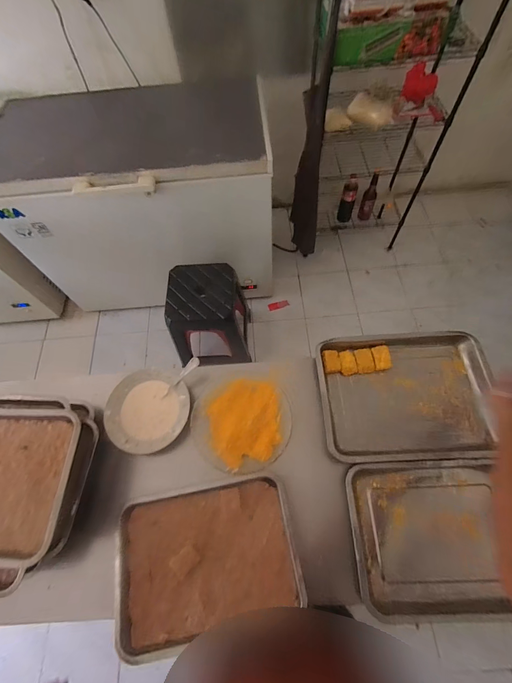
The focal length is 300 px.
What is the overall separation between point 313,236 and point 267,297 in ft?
1.36

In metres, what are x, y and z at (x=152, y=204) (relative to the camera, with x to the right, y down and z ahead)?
(-0.493, -0.649, 1.440)

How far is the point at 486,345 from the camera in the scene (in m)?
1.72

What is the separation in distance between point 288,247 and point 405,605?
170.4 cm

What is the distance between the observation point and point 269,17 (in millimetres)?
1224

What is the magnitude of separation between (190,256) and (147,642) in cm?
146.6

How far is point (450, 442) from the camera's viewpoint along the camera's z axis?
667mm

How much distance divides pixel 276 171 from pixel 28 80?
123.7 cm

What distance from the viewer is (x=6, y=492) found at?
567 mm

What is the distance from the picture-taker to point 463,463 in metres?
0.63

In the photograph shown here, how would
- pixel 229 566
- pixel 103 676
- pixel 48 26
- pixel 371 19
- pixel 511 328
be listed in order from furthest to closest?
1. pixel 511 328
2. pixel 48 26
3. pixel 103 676
4. pixel 371 19
5. pixel 229 566

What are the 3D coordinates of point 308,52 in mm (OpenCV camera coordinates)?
(225, -1240, 1299)

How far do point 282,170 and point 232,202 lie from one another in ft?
1.51

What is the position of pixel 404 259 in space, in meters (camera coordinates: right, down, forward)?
(0.913, -0.503, 1.864)

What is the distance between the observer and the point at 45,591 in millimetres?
651

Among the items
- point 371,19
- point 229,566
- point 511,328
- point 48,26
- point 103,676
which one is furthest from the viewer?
point 511,328

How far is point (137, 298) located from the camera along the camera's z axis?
1798 millimetres

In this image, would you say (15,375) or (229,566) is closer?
(229,566)

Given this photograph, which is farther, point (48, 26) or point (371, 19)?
point (48, 26)

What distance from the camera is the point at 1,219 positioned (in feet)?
3.94

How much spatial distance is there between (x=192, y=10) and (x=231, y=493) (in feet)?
5.84

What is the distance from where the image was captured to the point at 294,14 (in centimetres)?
121.0

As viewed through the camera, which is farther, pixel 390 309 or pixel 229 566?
pixel 390 309
